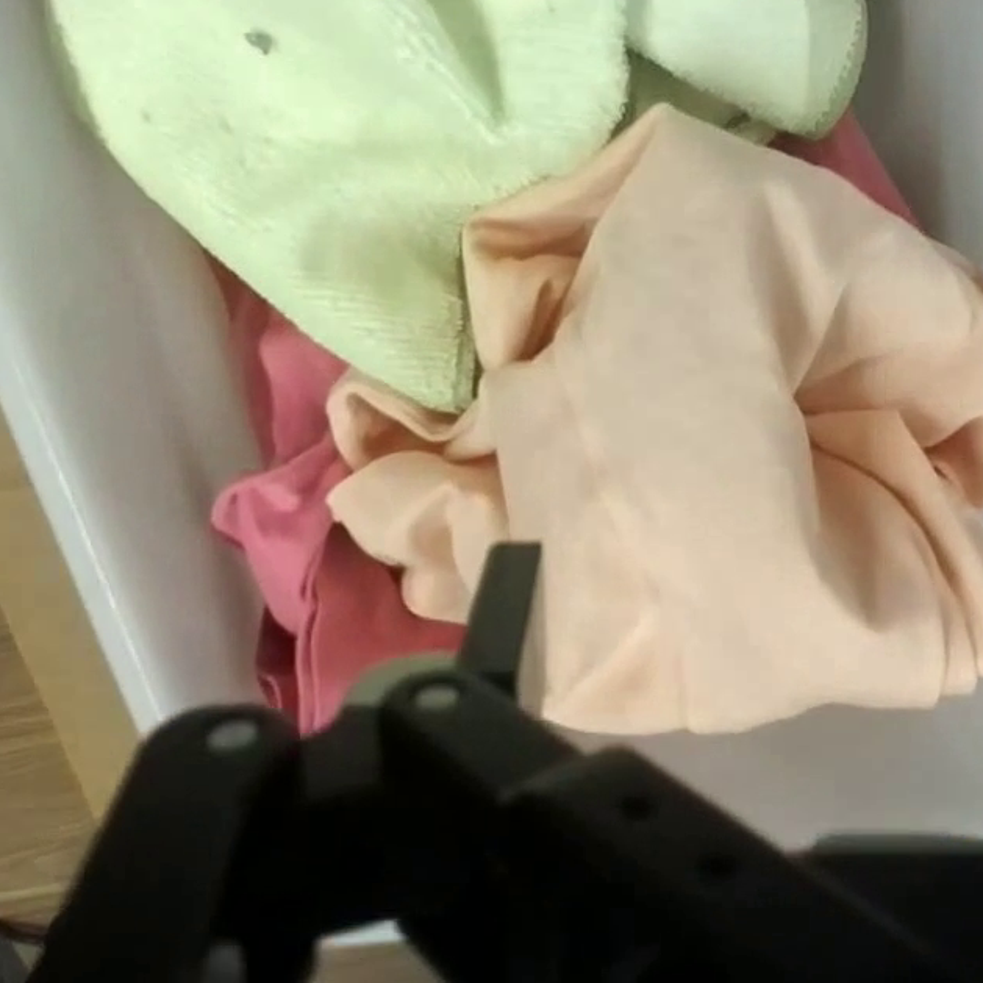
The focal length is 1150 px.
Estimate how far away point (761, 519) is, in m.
0.252
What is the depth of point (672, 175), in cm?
26.0
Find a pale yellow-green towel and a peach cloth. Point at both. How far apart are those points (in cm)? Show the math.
Pale yellow-green towel: pixel (339, 24), depth ≈ 26.3 cm
Peach cloth: pixel (741, 430), depth ≈ 25.2 cm
Gap in the image plane ≈ 13.0 cm
Depth gap = 26.3 - 25.2 = 1.1 cm
Straight-line distance = √(gap in the image plane² + depth gap²) = √(13.0² + 1.1²) = 13.0 cm
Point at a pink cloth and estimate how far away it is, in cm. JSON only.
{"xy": [339, 629], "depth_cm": 34.3}
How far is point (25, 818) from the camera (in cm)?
82.6
